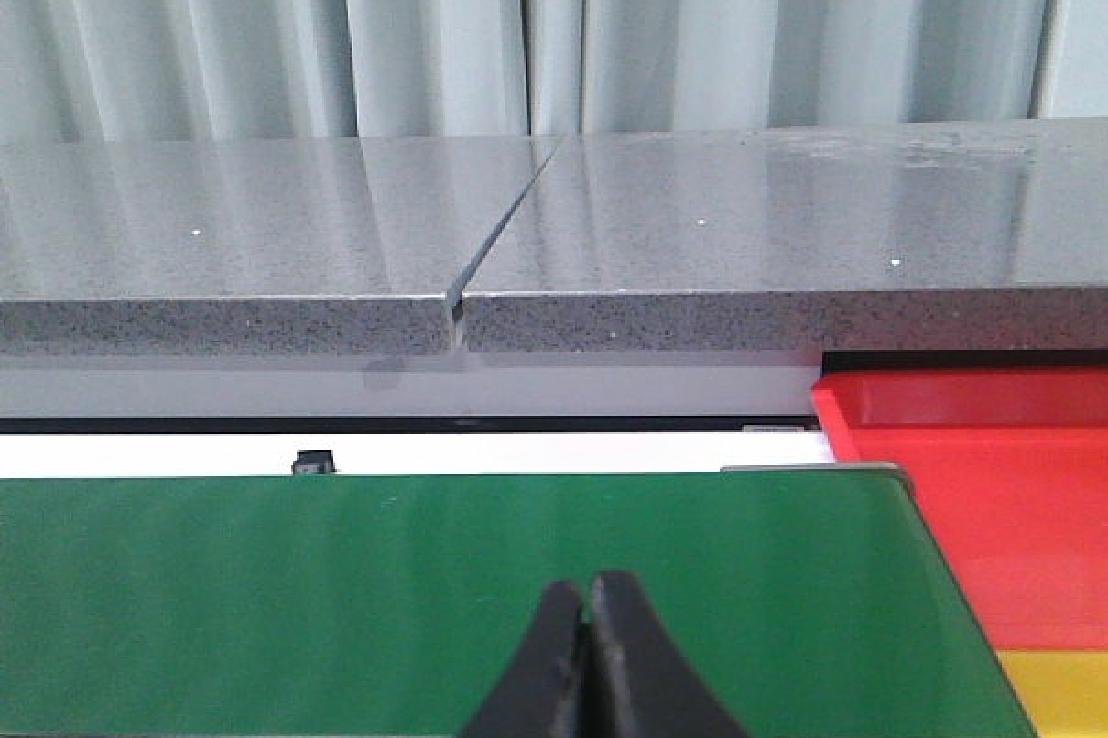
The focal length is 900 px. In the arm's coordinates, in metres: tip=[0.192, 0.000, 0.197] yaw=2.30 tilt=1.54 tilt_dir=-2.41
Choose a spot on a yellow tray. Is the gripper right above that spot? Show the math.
Yellow tray: pixel (1101, 705)
Going straight down, the gripper lands: below the picture
Gap right in the picture ≈ 0.181 m
Gap up in the picture ≈ 0.171 m
Picture right, in the arm's axes = (cos(yaw), sin(yaw)) = (cos(2.30), sin(2.30)) = (-0.666, 0.746)
Picture up, in the arm's axes = (-sin(yaw), cos(yaw)) = (-0.746, -0.666)
Move = gap right × picture right + gap up × picture up = 0.181 × (-0.666, 0.746) + 0.171 × (-0.746, -0.666) = (-0.248, 0.021) m
Target = tip + move = (0.192, 0.000) + (-0.248, 0.021) = (-0.056, 0.021) m
Length of the move = √((-0.248)² + 0.021²) = 0.249 m
Lined up (within 0.02 m)? 0.249 ≥ 0.02, so no
